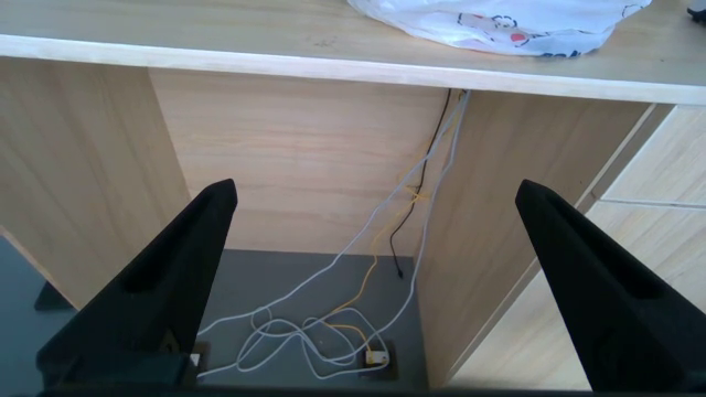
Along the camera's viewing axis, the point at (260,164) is 1037 mm out.
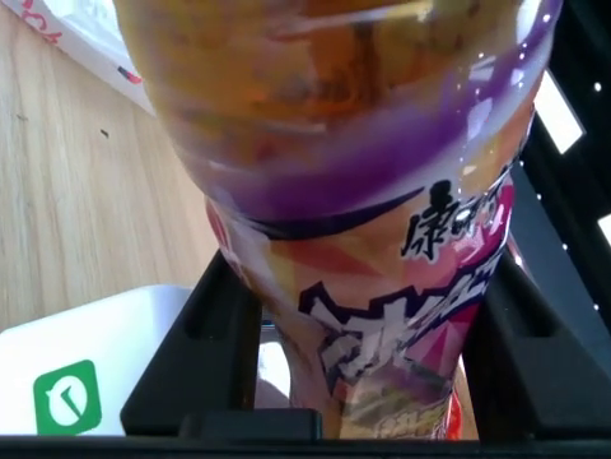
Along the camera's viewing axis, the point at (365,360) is 84 mm out.
